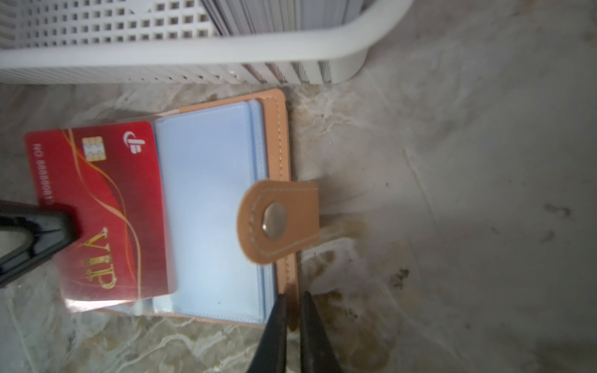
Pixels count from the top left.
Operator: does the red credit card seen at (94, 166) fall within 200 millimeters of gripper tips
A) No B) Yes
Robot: B)
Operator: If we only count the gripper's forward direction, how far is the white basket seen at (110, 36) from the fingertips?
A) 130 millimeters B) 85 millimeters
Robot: B)
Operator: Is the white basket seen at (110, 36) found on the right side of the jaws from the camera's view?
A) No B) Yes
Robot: A)
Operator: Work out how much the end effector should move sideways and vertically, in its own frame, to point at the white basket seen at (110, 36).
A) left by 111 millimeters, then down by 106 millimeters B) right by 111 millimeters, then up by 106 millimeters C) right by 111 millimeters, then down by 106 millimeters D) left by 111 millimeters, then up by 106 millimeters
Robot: D)
